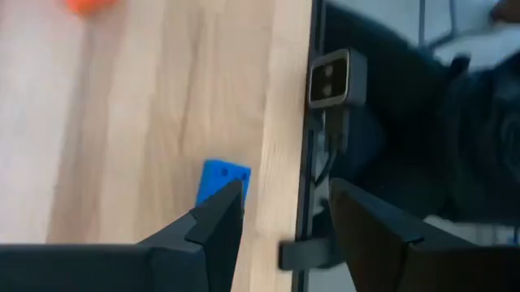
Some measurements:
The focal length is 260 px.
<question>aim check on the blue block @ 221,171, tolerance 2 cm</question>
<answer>No.</answer>
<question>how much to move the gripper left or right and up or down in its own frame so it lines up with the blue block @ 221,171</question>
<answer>Move the gripper 41 mm left and 28 mm down.</answer>
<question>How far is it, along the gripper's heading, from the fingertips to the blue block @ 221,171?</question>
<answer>Close to 83 mm.</answer>
